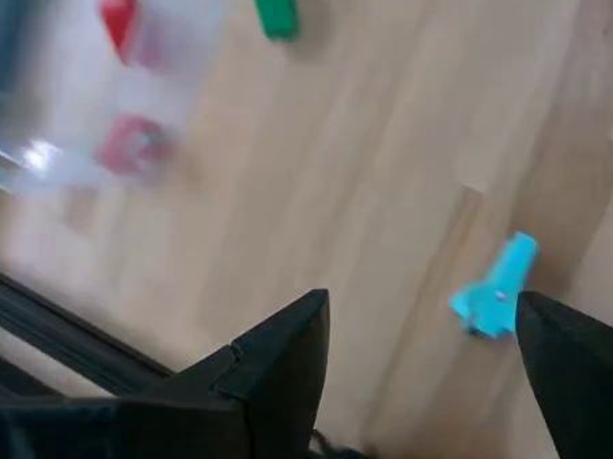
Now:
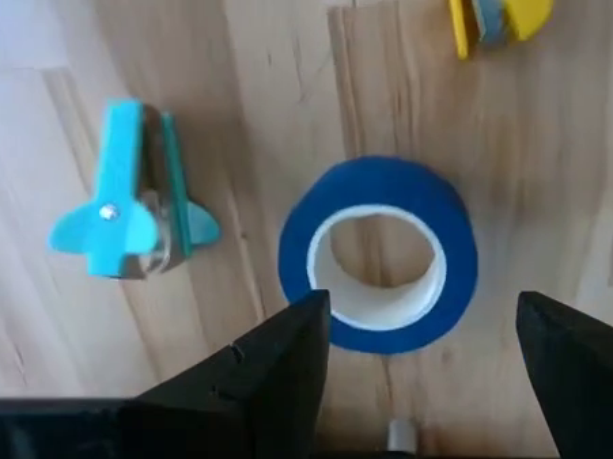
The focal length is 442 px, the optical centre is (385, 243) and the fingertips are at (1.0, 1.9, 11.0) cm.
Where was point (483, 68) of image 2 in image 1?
out of view
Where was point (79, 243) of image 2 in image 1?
[475, 307]
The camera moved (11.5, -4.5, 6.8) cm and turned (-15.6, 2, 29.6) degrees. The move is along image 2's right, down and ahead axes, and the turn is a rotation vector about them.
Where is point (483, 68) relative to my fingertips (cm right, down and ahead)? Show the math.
Match in image 1: out of view, so can't triangulate
Depth ≈ 13.5 cm
Right of the camera = (x − centre x) × depth ÷ focal length = (483 − 385) × 13.5 ÷ 442 = 3.0 cm
Down from the camera = (y − centre y) × depth ÷ focal length = (68 − 243) × 13.5 ÷ 442 = -5.3 cm
From the fingertips = (right, down, depth) − fingertips = (3.0, -5.3, 13.5) − (1.0, 1.9, 11.0) = (2.0, -7.2, 2.5) cm
If I closed now, would that point be between the fingertips? no
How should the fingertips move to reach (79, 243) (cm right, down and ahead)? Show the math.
Match in image 1: (475, 307)
Lens distortion: small
With the camera's turn undone = (475, 307) rotated by (15.6, -2, -29.6) degrees = (450, 142)
Parallax in x = 450 − 79 = 371 px
Pixels from centre = 450 − 385 = 65 px
Depth = (focal length × move right − pixels from centre × move ahead) ÷ parallax = (442 × 11.5 − 65 × 6.8) ÷ 371 = (5083 − 442) ÷ 371 = 4641 ÷ 371 = 12.5 cm
Right of the camera = (x − centre x) × depth ÷ focal length = (79 − 385) × 12.5 ÷ 442 = -8.7 cm
Down from the camera = (y − centre y) × depth ÷ focal length = (243 − 243) × 12.5 ÷ 442 = 0.0 cm
From the fingertips = (right, down, depth) − fingertips = (-8.7, 0.0, 12.5) − (1.0, 1.9, 11.0) = (-9.7, -1.9, 1.5) cm
If I closed now, would that point be between the fingertips? no
